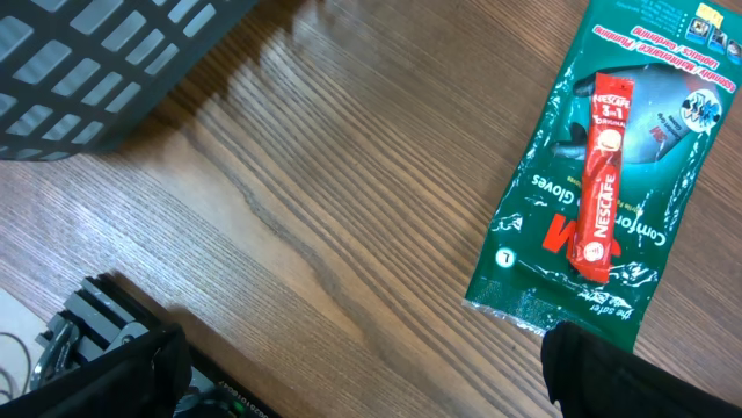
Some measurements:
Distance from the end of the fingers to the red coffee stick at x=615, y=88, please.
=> 29.9cm
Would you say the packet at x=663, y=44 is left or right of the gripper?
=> right
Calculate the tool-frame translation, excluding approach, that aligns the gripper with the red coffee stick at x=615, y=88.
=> 18.9cm right, then 2.9cm up
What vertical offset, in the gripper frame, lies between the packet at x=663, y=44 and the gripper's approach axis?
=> 6.0cm up
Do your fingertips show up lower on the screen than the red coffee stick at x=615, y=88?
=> yes
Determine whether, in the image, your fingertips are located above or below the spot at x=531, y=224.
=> below
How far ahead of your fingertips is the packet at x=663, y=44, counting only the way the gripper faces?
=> 25.0cm
